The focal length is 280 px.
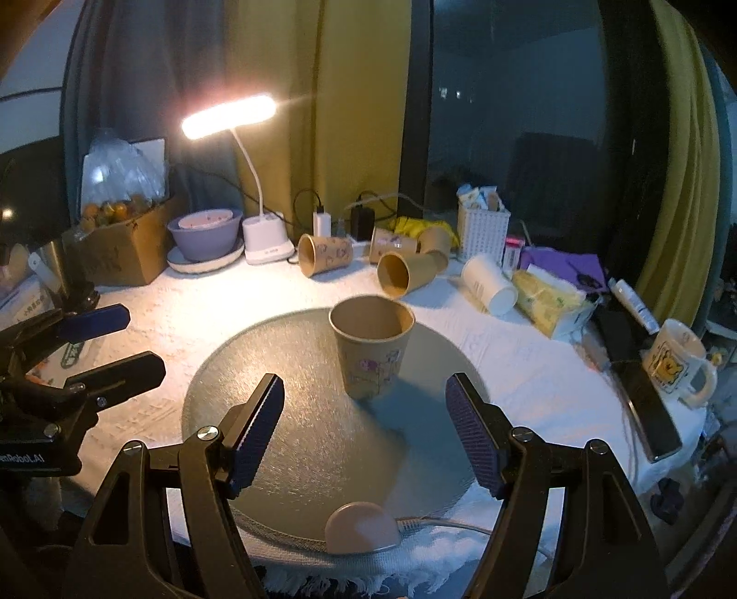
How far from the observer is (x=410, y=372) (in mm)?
298

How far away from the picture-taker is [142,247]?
0.400m

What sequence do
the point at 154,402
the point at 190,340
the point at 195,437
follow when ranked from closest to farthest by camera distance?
the point at 195,437, the point at 154,402, the point at 190,340

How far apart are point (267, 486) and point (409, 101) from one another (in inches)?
27.53

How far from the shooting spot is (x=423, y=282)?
1.436 feet

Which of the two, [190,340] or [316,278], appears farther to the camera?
[316,278]

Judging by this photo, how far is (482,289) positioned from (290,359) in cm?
28.4

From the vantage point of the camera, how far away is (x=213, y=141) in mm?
479

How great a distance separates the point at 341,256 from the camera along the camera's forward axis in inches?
19.50

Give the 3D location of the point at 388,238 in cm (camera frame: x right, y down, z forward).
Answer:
(3.9, -11.9, 51.0)

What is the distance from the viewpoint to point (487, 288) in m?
0.385

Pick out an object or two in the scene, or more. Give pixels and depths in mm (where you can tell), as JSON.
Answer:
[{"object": "white basket", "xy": [484, 226], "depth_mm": 515}, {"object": "purple bowl", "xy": [205, 232], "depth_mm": 453}, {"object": "tissue pack", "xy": [547, 295], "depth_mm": 347}, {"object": "lit desk lamp", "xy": [265, 230], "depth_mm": 541}, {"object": "round grey glass mat", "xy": [300, 433]}, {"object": "white cup", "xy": [488, 286], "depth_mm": 386}]

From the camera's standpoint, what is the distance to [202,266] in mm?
469

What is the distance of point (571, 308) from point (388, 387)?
28.3 centimetres

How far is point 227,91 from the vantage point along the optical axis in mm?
392

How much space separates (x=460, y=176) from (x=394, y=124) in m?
0.271

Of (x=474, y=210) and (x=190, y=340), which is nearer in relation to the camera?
(x=190, y=340)

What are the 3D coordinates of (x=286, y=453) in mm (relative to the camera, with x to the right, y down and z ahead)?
(-67, 126, 208)
